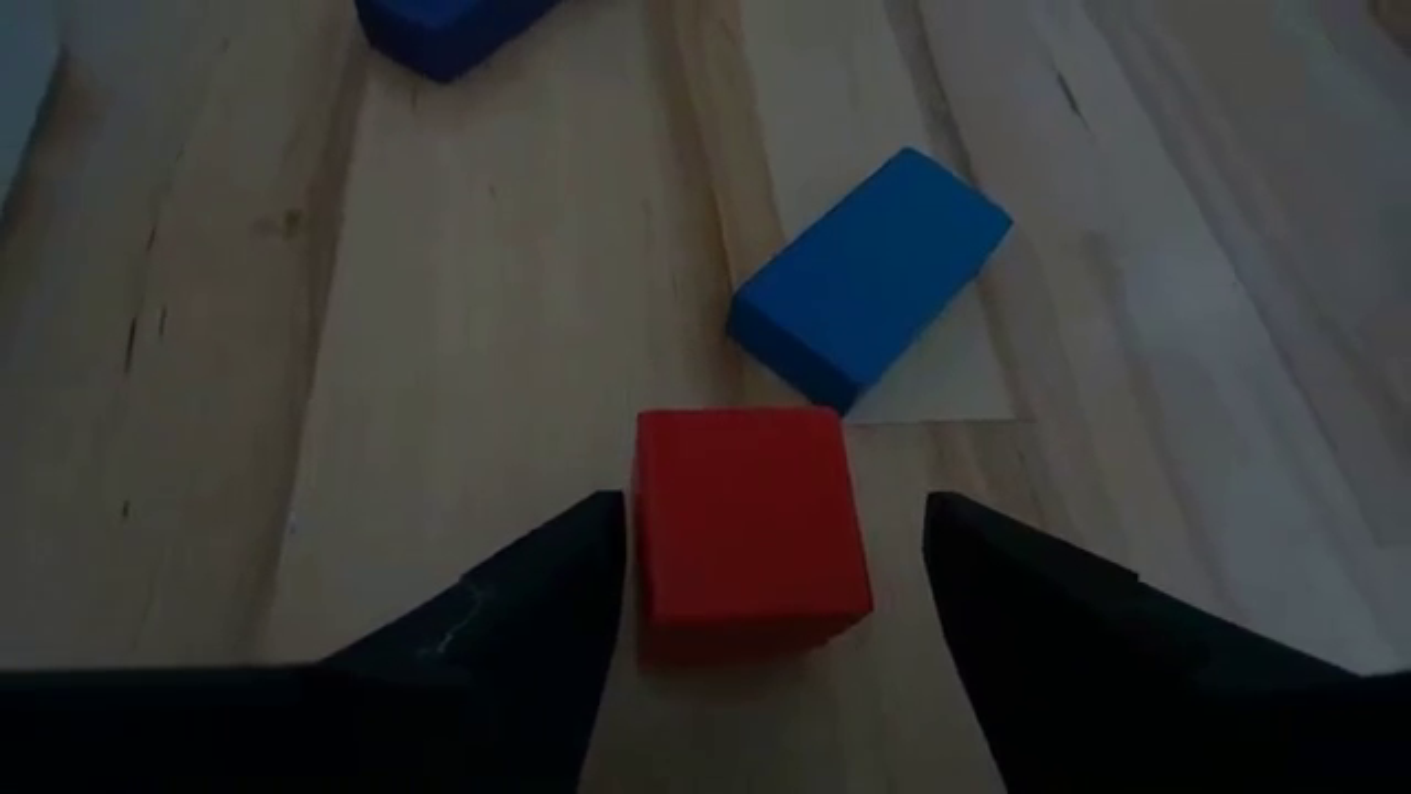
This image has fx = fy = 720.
Edge to edge, the blue bar spans 0.031 m.
Of the red cube and the blue bar, the camera is farther from the blue bar.
